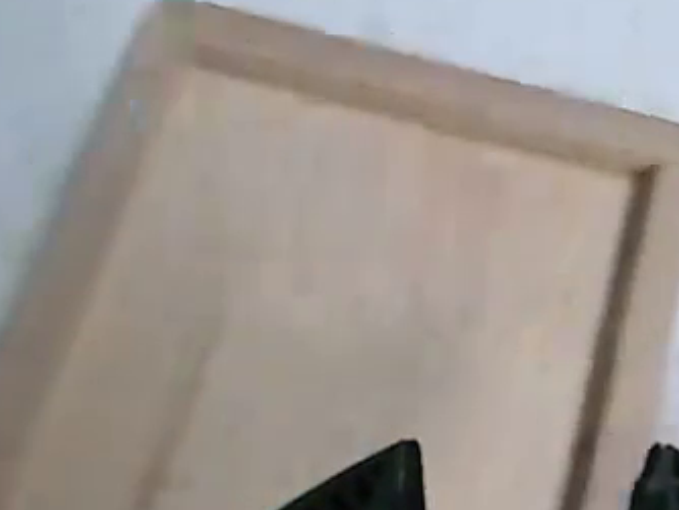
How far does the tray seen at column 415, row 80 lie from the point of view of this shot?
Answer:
20.2 cm
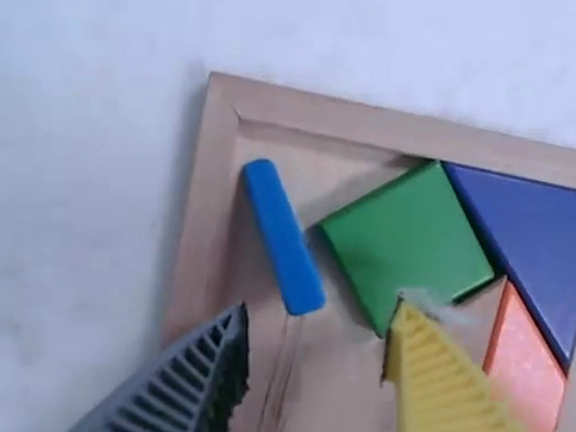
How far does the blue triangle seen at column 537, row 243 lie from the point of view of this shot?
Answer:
14.2 cm
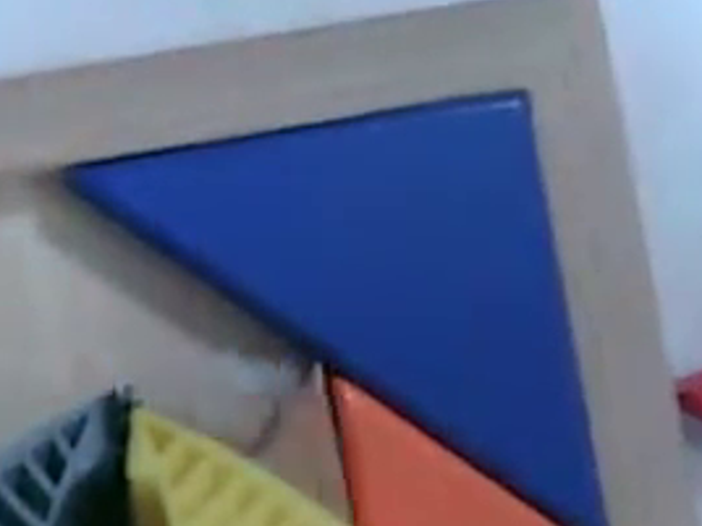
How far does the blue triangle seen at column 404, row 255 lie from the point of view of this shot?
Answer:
12.3 cm
